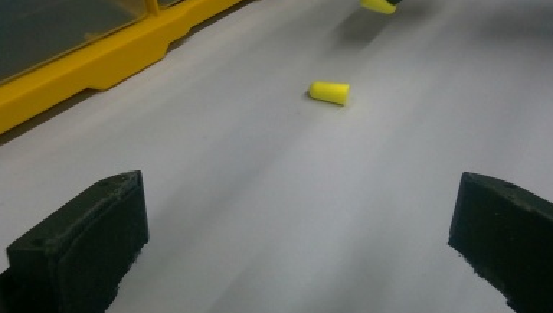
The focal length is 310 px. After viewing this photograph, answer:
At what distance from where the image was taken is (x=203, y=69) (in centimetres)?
22.4

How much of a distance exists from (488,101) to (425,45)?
2.76 inches

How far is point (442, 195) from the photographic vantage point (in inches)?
6.44

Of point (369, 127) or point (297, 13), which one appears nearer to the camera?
point (369, 127)

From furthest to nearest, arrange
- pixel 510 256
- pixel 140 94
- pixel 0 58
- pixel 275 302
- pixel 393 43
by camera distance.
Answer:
pixel 393 43, pixel 140 94, pixel 0 58, pixel 275 302, pixel 510 256

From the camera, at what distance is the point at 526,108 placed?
208 millimetres

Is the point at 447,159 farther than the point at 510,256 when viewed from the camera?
Yes

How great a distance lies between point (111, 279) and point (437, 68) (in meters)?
0.24

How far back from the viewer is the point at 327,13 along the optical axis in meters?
0.28

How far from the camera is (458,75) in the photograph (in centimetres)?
22.9

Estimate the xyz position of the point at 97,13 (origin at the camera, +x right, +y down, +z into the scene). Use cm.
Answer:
(-10.9, -8.7, 18.8)

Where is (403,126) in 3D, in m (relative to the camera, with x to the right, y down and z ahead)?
(0.079, -0.019, 0.195)

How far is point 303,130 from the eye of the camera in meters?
0.19

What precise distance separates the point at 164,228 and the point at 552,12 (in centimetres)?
37.6

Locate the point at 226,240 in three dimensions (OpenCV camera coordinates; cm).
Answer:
(-2.3, 3.9, 14.4)

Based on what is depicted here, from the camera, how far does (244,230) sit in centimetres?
14.8

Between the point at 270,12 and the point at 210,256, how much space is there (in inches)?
8.81

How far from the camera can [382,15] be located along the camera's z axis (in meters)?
0.28

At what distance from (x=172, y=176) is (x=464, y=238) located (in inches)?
5.37

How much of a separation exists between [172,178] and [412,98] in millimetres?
162

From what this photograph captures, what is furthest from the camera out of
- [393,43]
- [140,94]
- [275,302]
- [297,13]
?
[297,13]

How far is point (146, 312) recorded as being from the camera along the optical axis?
0.405 ft
